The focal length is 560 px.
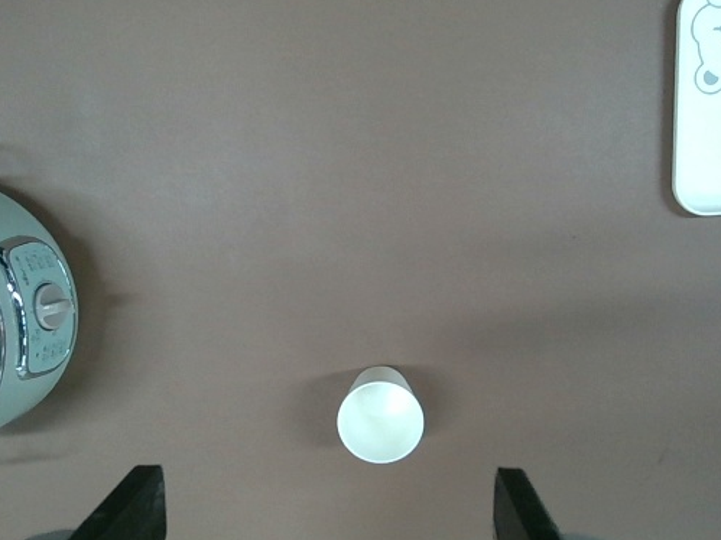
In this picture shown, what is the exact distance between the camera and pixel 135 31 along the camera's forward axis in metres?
0.534

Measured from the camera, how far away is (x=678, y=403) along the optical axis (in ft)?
1.895

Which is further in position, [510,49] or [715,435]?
[715,435]

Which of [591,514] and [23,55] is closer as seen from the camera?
[23,55]

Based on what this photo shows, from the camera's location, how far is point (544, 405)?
0.577 m

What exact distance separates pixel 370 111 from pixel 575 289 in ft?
0.887

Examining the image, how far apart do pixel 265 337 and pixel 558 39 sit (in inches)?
16.01

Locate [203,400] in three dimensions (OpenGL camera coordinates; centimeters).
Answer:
(-16.3, -13.6, -57.7)

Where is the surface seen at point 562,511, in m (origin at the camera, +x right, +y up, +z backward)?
(0.218, -0.261, -0.591)

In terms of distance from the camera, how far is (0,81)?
539 millimetres

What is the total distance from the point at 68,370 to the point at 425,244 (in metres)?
0.388

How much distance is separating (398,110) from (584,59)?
0.185m

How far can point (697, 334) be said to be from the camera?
569 millimetres

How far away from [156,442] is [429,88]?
454mm

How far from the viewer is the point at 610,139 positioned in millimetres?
546

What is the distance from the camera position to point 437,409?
1.897ft

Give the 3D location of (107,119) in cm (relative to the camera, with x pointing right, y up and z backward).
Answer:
(-24.4, 14.6, -54.3)

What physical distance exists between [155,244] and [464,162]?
1.036ft

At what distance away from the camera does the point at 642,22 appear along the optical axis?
534 millimetres

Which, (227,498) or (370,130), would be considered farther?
(227,498)

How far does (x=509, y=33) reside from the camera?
535 millimetres
